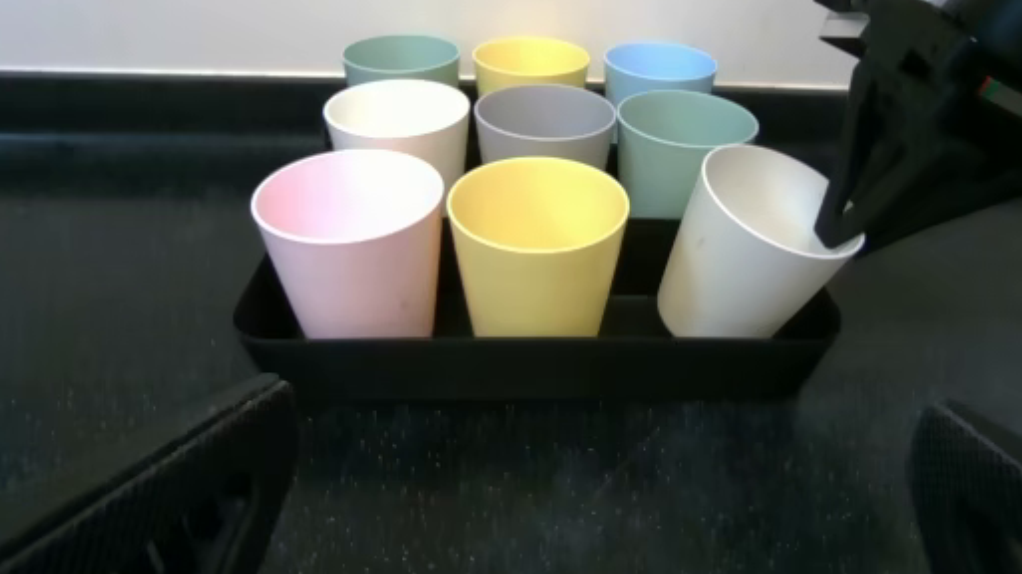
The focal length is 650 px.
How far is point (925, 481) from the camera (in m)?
0.091
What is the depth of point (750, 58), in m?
0.490
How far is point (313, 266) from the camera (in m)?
0.242
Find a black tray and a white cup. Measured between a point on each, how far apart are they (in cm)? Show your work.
Black tray: at (542, 357), depth ≈ 26.9 cm
White cup: at (746, 248), depth ≈ 25.2 cm
Difference in the image plane ≈ 9.2 cm
Depth difference = 26.9 - 25.2 = 1.7 cm
Total distance = √(difference in the image plane² + depth difference²) = √(9.2² + 1.7²) = 9.4 cm
